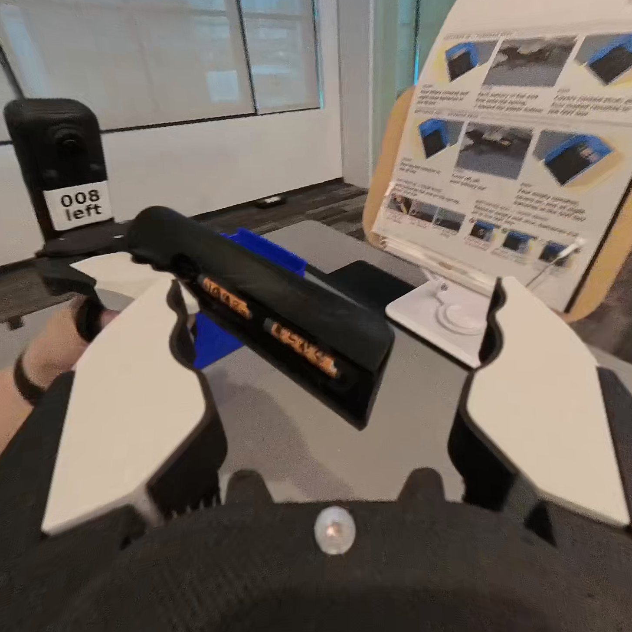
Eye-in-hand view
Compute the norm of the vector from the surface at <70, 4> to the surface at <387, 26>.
2.4 m

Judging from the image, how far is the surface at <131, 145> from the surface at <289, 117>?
1.4 m

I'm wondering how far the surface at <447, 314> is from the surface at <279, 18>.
3.3 m

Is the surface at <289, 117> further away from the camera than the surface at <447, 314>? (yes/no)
yes

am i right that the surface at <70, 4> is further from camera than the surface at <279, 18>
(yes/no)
no

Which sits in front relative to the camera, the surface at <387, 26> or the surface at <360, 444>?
the surface at <360, 444>

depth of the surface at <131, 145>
2.5 m

